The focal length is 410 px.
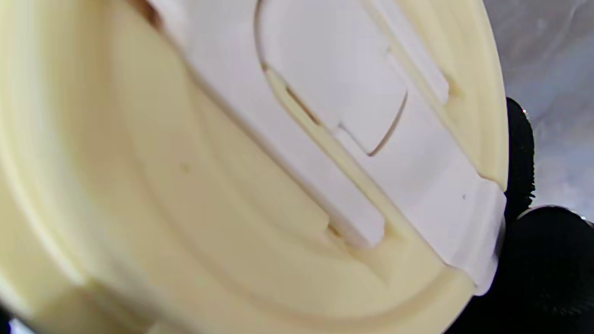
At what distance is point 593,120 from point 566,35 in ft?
0.136

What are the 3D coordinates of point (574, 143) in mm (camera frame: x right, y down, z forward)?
(108, -9, 150)

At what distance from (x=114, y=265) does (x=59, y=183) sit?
0.037ft

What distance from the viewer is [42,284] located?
0.170 feet

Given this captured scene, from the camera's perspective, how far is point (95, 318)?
0.053m

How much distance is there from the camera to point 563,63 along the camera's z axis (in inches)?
4.83

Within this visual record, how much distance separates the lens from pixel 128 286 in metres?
0.052

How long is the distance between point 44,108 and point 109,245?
0.058 feet

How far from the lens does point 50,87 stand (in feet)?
0.168

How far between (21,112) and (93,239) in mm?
17

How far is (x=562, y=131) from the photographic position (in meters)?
0.147

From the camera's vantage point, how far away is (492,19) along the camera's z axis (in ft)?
0.392

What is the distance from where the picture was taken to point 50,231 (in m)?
0.052

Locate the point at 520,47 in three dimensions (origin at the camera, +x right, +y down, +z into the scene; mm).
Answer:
(71, -38, 123)

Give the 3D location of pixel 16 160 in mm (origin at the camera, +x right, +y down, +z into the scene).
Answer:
(-33, -1, 52)

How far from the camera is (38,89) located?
5.1cm
